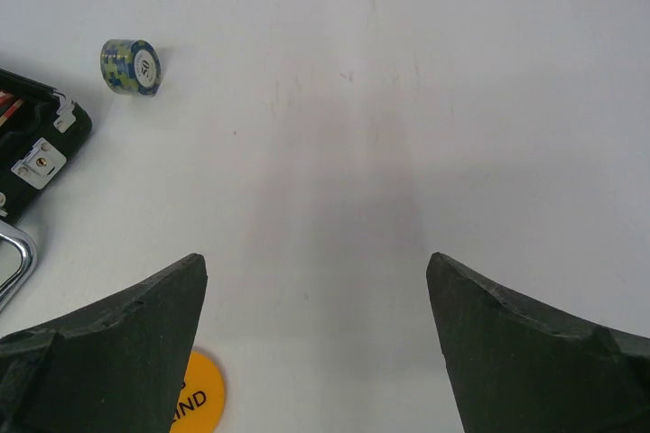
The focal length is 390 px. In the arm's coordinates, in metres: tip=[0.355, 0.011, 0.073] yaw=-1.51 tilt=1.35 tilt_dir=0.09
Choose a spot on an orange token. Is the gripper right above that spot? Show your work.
Orange token: pixel (199, 408)
Where the gripper would land: (334, 305)
Error right in the image ≈ -0.068 m
Error up in the image ≈ -0.051 m
Image right, in the arm's axes = (cos(yaw), sin(yaw)) = (cos(-1.51), sin(-1.51)) = (0.061, -0.998)
Image up, in the arm's axes = (-sin(yaw), cos(yaw)) = (0.998, 0.061)
Move = error right × image right + error up × image up = -0.068 × (0.061, -0.998) + (-0.051) × (0.998, 0.061) = (-0.055, 0.065) m
New position = tip + move = (0.355, 0.011) + (-0.055, 0.065) = (0.300, 0.076) m
Distance to move = √((-0.055)² + 0.065²) = 0.085 m
Lined up (within 0.02 m)? 0.085 ≥ 0.02, so no
